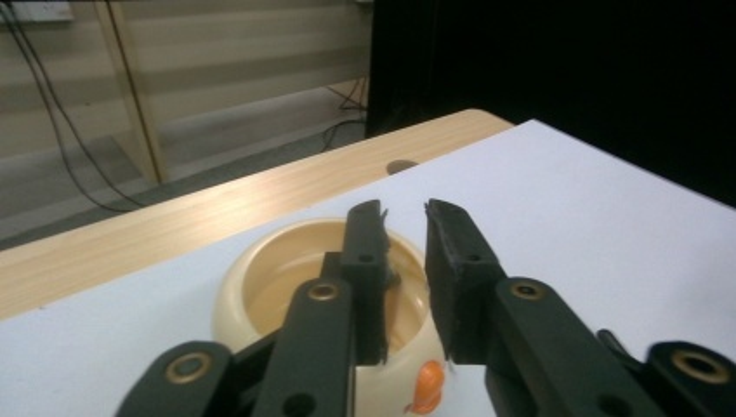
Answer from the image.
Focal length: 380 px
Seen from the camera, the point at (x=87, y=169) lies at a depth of 120.8cm.
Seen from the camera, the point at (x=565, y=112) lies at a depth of 109.2cm.
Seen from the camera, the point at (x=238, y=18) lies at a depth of 127.5cm.
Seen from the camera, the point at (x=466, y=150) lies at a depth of 46.7cm.
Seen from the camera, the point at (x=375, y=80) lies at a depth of 135.4cm.
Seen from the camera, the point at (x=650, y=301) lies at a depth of 30.0cm.
